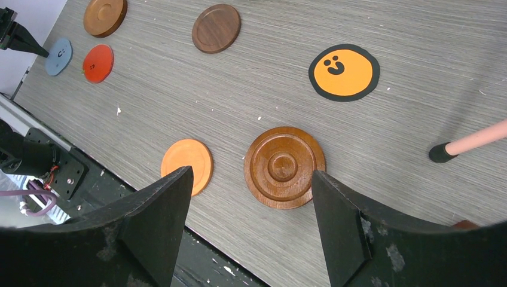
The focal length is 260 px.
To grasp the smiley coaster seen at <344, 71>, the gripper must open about 91 millimeters.
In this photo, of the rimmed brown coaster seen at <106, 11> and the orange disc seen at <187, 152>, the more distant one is the rimmed brown coaster.
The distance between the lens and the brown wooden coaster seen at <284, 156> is 344 millimeters.
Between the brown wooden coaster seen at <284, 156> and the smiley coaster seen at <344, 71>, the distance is 140 millimeters.
